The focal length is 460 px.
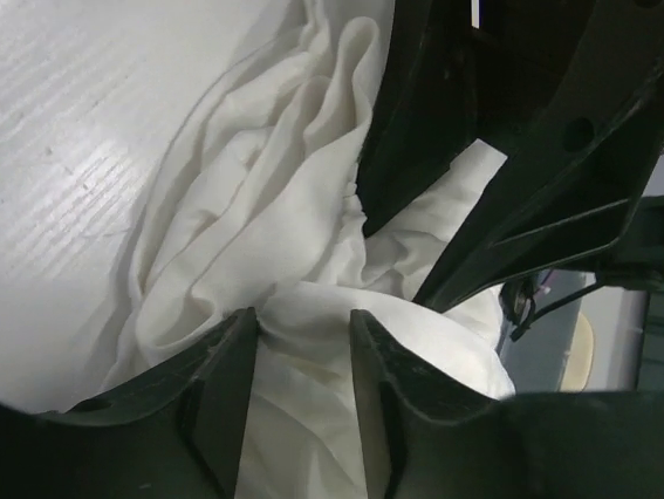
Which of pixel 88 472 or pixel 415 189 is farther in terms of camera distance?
pixel 415 189

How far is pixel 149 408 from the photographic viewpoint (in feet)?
0.22

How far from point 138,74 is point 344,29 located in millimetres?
82

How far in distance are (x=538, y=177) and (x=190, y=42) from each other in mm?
105

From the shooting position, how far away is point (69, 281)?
0.359 ft

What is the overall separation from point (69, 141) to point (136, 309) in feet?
0.15

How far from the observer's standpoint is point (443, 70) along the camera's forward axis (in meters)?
0.16

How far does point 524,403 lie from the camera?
0.03 m

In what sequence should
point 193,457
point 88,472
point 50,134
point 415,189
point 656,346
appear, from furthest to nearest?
1. point 656,346
2. point 415,189
3. point 50,134
4. point 193,457
5. point 88,472

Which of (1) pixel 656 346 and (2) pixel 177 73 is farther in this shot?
(1) pixel 656 346

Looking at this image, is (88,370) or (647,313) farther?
(647,313)

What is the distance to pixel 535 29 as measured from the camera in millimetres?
145

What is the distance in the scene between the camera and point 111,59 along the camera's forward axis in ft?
0.37

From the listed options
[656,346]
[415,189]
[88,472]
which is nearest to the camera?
[88,472]

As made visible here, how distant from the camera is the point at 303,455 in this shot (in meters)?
0.14

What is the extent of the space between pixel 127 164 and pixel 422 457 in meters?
0.10

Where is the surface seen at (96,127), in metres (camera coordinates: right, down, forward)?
(-0.058, -0.030, 0.112)

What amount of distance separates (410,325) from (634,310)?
3400 millimetres

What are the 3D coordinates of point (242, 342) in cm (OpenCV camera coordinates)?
(-2.4, 2.5, 12.3)

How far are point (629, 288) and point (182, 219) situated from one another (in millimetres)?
467

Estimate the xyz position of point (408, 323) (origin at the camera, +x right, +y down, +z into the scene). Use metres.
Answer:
(0.024, 0.024, 0.146)

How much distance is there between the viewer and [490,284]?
158 mm

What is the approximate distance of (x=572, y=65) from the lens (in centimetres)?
11.1
